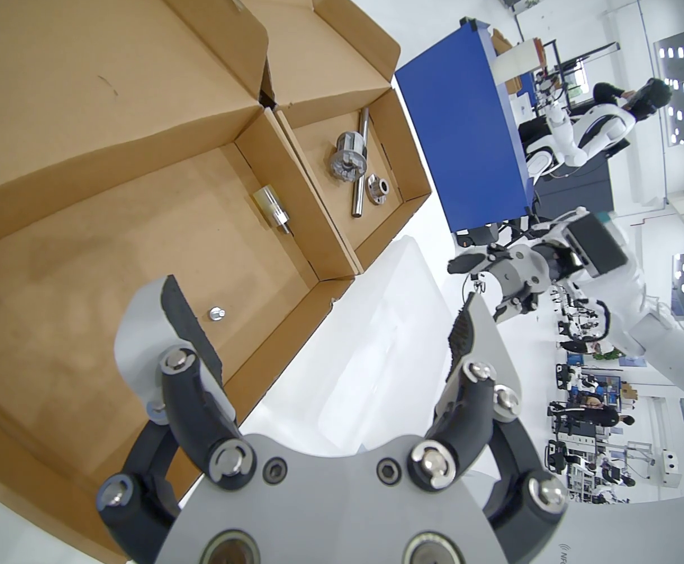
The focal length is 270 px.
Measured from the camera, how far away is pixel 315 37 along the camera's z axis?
398 mm

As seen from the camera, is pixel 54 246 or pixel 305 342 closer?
pixel 54 246

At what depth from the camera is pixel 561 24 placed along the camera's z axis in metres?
4.86

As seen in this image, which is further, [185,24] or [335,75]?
[335,75]

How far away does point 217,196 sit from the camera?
281 mm

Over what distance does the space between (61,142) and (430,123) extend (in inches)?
40.12

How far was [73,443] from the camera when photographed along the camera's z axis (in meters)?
0.17

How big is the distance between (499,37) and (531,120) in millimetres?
595

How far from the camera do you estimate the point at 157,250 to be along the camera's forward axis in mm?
232

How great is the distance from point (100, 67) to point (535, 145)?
2.48 m

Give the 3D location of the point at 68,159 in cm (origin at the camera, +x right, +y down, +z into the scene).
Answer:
(-16.7, -7.5, 14.7)

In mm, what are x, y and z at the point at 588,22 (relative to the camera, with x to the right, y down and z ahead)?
(4687, -4938, 4554)

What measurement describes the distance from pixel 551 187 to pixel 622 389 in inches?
187.41

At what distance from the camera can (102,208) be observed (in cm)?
20.4

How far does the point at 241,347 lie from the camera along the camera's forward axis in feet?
0.92

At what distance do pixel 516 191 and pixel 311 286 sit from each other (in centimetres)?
89.7

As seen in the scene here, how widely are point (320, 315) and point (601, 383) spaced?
826.4cm

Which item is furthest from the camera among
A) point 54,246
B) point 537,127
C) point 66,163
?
point 537,127

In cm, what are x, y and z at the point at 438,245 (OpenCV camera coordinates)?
(25.2, -9.6, 70.9)

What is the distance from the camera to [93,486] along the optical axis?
0.17 metres

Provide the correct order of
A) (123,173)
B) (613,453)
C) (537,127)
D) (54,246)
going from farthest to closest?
(613,453) > (537,127) > (123,173) > (54,246)

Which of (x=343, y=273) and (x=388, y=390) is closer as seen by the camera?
(x=343, y=273)

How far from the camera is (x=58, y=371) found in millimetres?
171
